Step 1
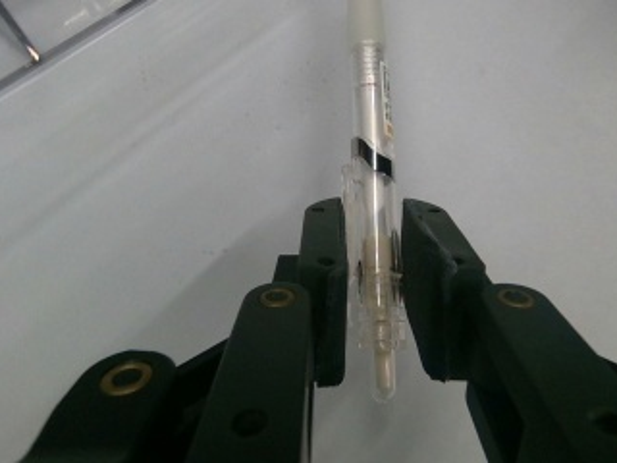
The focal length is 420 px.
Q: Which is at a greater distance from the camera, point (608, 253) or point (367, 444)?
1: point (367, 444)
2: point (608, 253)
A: 2
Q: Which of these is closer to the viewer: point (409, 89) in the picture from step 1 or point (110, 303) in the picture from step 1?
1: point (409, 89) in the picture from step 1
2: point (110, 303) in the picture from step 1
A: 2
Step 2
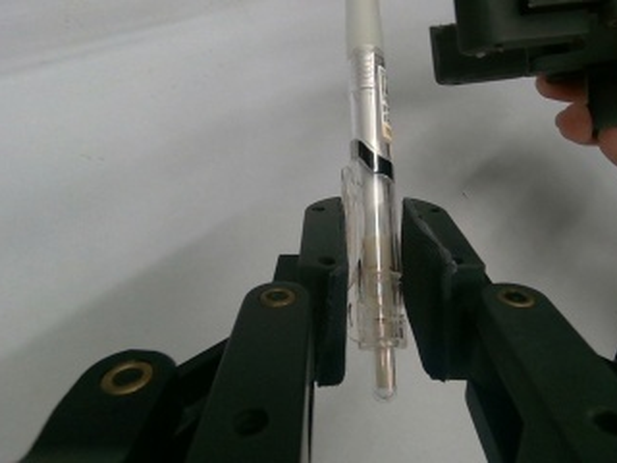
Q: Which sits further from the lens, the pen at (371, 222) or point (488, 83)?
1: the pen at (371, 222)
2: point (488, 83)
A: 2
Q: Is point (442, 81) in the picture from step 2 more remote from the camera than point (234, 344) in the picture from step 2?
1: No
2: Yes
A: 2
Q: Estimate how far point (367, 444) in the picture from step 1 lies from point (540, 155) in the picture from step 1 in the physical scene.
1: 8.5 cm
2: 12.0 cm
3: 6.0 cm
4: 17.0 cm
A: 2
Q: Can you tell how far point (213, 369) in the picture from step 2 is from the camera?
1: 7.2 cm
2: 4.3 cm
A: 1
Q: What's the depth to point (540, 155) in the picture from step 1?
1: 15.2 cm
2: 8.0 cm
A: 1
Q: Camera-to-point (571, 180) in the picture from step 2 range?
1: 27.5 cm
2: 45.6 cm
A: 1
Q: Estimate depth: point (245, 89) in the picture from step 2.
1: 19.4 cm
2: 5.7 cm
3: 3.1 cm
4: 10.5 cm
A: 1
